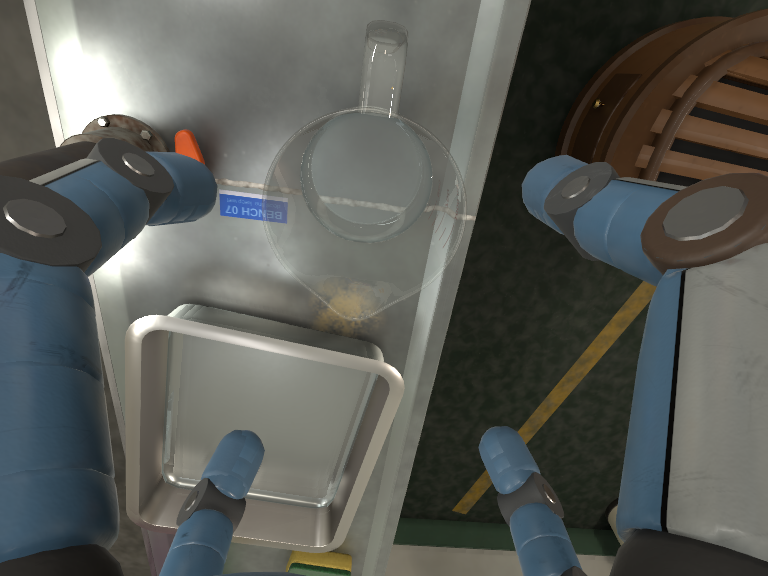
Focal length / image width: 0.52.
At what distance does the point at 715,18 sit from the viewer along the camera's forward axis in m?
0.941

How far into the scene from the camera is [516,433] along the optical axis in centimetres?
19.5

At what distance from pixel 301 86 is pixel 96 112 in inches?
6.80

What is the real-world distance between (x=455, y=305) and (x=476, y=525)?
1.184 meters

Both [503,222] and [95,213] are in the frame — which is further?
[503,222]

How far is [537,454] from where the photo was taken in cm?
170.3

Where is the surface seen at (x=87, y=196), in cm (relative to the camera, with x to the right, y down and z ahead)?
(-6.2, -1.9, 8.5)

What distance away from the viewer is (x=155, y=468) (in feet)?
1.642

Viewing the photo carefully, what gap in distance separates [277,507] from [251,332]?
298 millimetres

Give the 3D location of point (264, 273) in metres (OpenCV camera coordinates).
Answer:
(-0.121, -0.015, 0.416)

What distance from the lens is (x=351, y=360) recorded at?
39.0cm

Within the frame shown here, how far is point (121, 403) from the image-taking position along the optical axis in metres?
0.492

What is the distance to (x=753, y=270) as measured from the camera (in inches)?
2.44

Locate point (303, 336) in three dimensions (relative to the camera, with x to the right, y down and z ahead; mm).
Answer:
(-83, 50, 421)

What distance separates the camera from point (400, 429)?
521 mm

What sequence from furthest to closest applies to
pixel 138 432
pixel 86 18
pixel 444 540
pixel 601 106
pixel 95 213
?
pixel 444 540 > pixel 601 106 > pixel 138 432 > pixel 86 18 > pixel 95 213

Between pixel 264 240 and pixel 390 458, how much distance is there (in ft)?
1.100

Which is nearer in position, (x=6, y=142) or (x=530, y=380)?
(x=6, y=142)

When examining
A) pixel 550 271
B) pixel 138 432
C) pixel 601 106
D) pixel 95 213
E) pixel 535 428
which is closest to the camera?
pixel 95 213

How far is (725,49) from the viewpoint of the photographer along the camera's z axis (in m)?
0.776

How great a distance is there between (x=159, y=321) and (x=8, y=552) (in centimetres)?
35.8

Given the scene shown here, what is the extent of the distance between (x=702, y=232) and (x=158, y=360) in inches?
18.09

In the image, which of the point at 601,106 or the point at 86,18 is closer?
the point at 86,18
